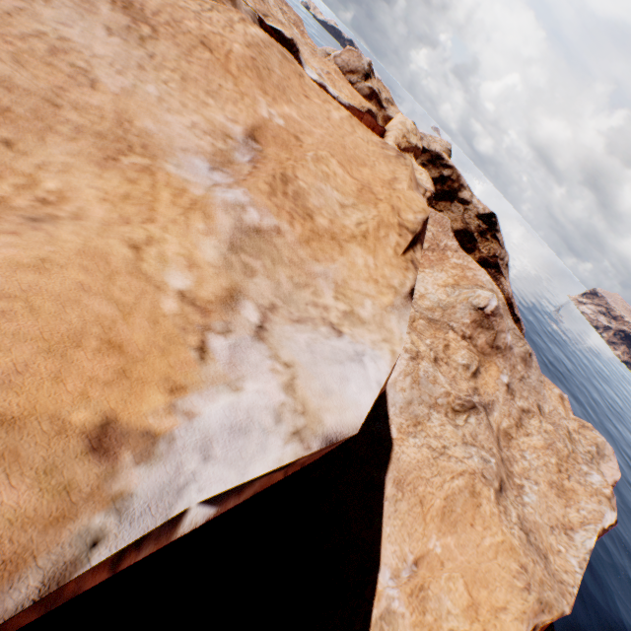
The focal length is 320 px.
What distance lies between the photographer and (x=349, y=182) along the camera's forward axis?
6.97m

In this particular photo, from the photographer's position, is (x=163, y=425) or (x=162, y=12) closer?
(x=163, y=425)

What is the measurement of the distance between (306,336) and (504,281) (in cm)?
5482

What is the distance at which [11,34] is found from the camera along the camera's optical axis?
13.3 ft

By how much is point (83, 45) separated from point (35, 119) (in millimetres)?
1957

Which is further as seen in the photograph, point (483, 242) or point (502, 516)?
point (483, 242)

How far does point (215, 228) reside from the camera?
13.9 feet

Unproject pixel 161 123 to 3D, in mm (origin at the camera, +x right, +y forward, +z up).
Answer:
(-2292, 4688, 2849)

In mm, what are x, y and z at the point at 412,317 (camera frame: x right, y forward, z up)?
(6493, 21094, -165)

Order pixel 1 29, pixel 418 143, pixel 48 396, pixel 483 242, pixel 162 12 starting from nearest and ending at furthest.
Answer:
1. pixel 48 396
2. pixel 1 29
3. pixel 162 12
4. pixel 418 143
5. pixel 483 242

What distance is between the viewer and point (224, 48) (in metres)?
6.34

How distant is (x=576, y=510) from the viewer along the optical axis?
1636 centimetres

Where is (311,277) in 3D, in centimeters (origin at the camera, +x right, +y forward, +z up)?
(-7, 497, 60)

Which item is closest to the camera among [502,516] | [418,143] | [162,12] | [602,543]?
[162,12]

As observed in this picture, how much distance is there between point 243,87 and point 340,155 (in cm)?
241

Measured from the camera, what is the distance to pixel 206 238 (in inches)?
161

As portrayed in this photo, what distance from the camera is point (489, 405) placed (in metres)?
18.6

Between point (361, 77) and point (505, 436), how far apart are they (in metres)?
50.5

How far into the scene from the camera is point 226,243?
4254 mm

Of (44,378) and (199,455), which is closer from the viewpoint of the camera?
(44,378)

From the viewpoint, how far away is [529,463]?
1752cm

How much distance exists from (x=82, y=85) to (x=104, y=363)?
4320 millimetres

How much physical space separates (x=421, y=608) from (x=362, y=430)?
6278 millimetres
